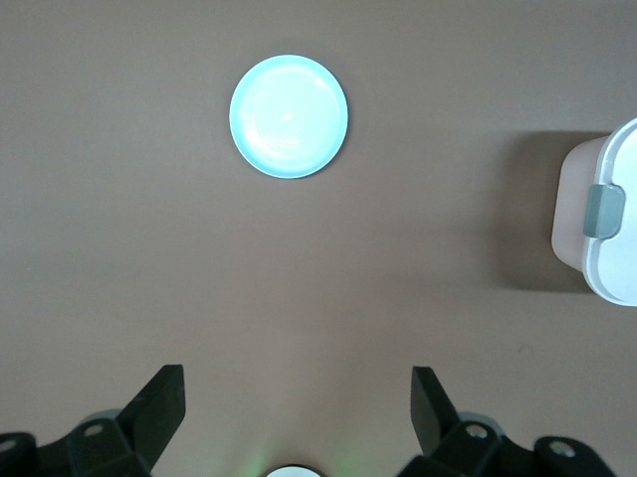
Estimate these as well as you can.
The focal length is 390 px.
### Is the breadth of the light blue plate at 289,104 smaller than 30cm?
Yes

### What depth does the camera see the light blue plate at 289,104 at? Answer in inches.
23.7in

